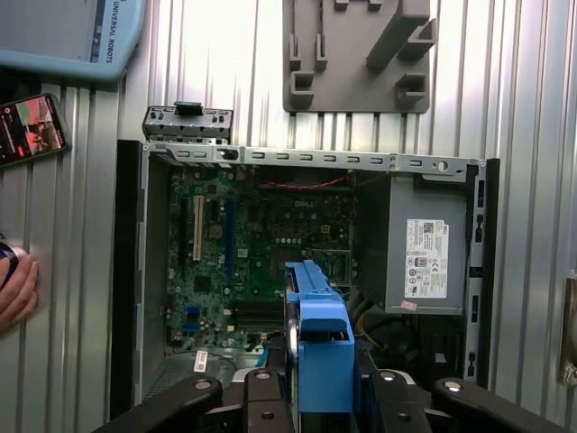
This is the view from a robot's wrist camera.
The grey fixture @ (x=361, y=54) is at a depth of 498 mm.
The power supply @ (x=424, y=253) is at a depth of 352 mm.
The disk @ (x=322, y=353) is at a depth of 130 mm.
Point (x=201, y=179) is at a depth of 481 mm.
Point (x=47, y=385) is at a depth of 492 mm.
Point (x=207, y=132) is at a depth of 367 mm.
